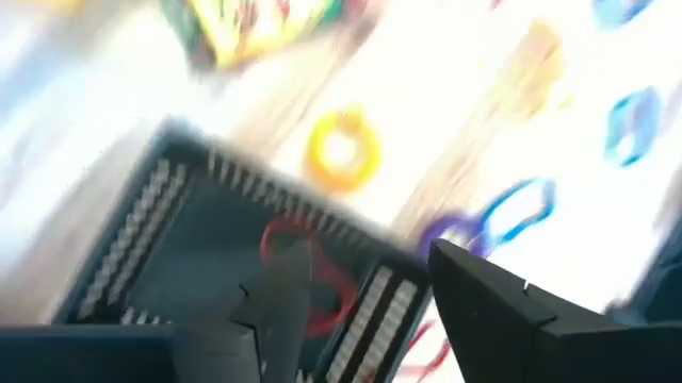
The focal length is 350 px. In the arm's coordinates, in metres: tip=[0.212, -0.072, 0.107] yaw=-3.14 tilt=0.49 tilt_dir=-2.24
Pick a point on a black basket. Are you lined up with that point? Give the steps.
Black basket: pixel (176, 254)
Where the gripper would land: (301, 230)
Offset right in the picture ≈ -0.073 m
Offset up in the picture ≈ -0.013 m
Picture right, in the arm's axes = (cos(yaw), sin(yaw)) = (cos(-3.14), sin(-3.14)) = (-1.000, -0.002)
Picture up, in the arm's axes = (-sin(yaw), cos(yaw)) = (0.002, -1.000)
Move = offset right × picture right + offset up × picture up = -0.073 × (-1.000, -0.002) + (-0.013) × (0.002, -1.000) = (0.073, 0.013) m
Goal = tip + move = (0.212, -0.072) + (0.073, 0.013) = (0.285, -0.059) m
Distance to move = √(0.073² + 0.013²) = 0.074 m
Lined up (within 0.02 m)? 0.074 ≥ 0.02, so no
